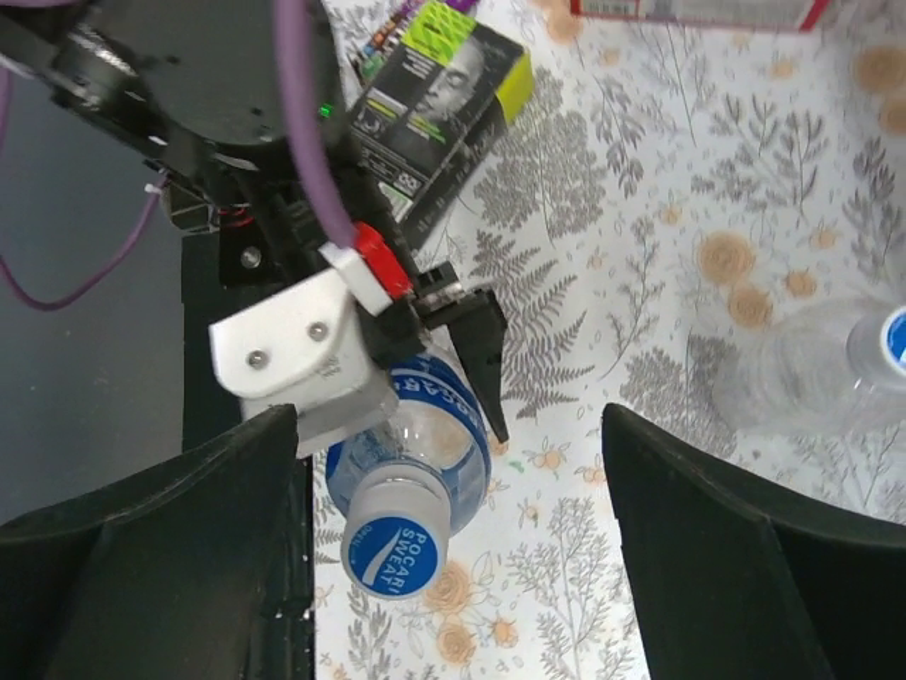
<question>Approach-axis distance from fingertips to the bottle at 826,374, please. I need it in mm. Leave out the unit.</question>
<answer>63</answer>
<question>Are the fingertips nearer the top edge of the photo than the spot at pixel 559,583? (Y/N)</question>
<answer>Y</answer>
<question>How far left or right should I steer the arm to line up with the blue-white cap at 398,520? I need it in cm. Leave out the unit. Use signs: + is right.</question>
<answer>-1.3</answer>
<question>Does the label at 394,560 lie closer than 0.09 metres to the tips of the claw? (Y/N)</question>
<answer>Y</answer>
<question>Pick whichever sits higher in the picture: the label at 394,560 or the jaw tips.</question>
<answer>the jaw tips</answer>
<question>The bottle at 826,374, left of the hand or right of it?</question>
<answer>right</answer>
